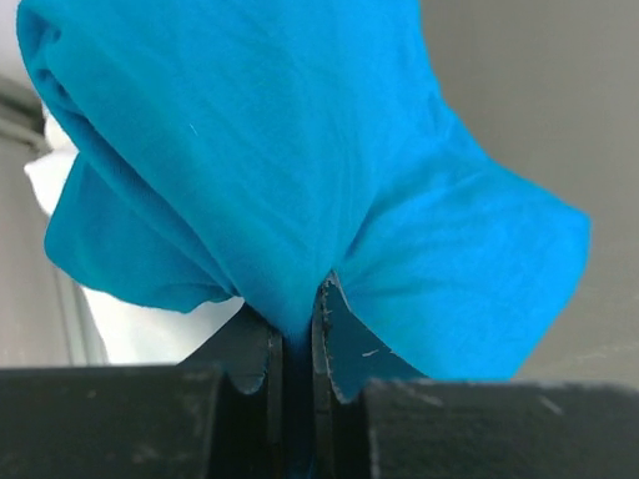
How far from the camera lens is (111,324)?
0.230 m

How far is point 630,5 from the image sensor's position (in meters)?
0.280

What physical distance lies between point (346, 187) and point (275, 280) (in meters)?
0.045

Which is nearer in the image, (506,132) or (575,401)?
(575,401)

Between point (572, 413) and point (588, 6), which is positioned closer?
point (572, 413)

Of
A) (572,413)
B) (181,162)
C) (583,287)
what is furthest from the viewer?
(583,287)

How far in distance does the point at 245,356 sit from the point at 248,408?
0.038 meters

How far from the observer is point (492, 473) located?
0.031 metres

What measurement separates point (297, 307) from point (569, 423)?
0.074 m

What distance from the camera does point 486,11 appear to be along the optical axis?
284 millimetres

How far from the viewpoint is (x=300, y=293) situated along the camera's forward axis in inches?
4.17

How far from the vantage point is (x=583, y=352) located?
0.274 meters

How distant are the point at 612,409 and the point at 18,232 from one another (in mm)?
343

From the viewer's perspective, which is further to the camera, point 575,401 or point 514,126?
point 514,126

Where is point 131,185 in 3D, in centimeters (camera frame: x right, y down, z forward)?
(-4.3, -1.3, 11.0)

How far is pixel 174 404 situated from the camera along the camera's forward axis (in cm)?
3.3

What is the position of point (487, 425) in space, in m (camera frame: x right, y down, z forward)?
(0.011, 0.012, 0.032)

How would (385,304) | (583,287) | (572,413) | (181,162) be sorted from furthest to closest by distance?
1. (583,287)
2. (385,304)
3. (181,162)
4. (572,413)

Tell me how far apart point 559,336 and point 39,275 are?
0.320 m

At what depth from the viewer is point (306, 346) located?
0.095 m

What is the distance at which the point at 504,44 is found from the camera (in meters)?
0.282

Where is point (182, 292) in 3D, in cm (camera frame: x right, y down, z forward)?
(-3.9, 1.5, 13.8)

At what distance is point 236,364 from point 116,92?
6.2cm
